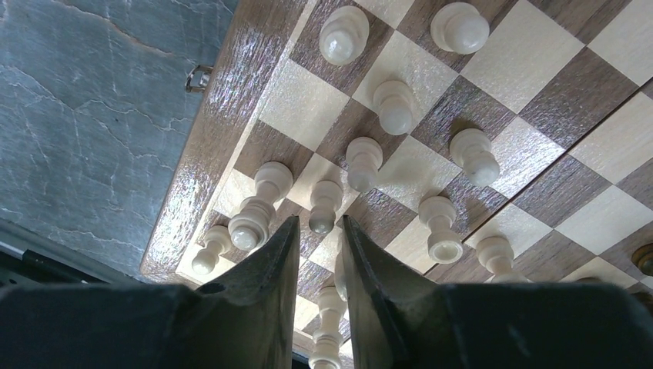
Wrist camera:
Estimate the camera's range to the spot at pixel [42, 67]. 17.5 centimeters.
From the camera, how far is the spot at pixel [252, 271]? 8.6 centimeters.
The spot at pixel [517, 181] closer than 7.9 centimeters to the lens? No.
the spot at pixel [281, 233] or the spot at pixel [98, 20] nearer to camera The spot at pixel [281, 233].
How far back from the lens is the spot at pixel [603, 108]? 12.7 centimeters.
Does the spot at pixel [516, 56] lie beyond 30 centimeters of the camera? No.
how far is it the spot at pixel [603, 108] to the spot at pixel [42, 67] 26.5 centimeters.
